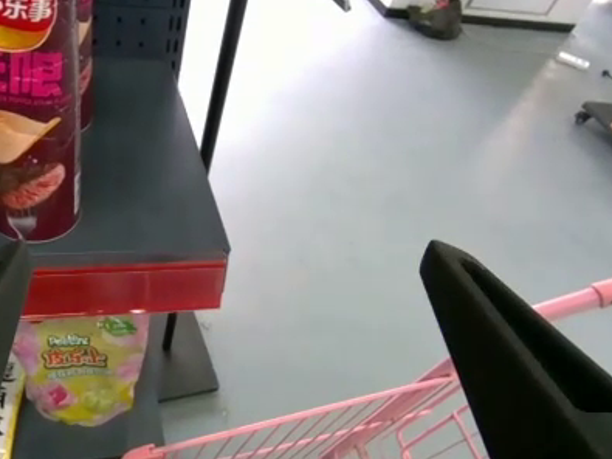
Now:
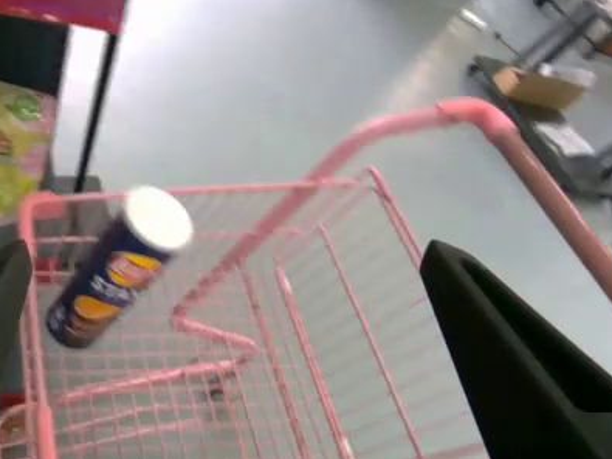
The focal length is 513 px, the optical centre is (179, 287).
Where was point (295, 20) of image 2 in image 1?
[373, 97]
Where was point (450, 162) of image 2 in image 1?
[572, 229]
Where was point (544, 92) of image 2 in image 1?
out of view
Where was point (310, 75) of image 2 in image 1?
[397, 152]
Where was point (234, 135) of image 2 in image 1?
[323, 231]
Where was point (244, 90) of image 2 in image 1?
[327, 180]
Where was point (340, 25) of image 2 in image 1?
[422, 93]
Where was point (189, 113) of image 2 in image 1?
[274, 214]
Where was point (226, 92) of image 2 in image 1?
[310, 185]
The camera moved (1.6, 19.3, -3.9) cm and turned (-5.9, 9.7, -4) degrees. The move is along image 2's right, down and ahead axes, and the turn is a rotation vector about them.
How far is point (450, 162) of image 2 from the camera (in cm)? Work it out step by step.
In image 1: (572, 229)
Lens distortion: small
Corrected for the turn = (572, 229) rotated by (5.9, -9.7, 4) degrees = (457, 206)
Shift in y = 206 - 162 = 44 px
Pixels from centre = 206 - 287 = -81 px
Depth = (focal length × move down - pixels from centre × move ahead) / shift = (513 × 19.3 - (-81) × (-3.9)) / 44 = (9900.9 - 315.9) / 44 = 9585 / 44 = 217.8 cm
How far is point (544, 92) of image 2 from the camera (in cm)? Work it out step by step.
In image 1: out of view, so can't triangulate
Estimated depth ≈ 251.2 cm
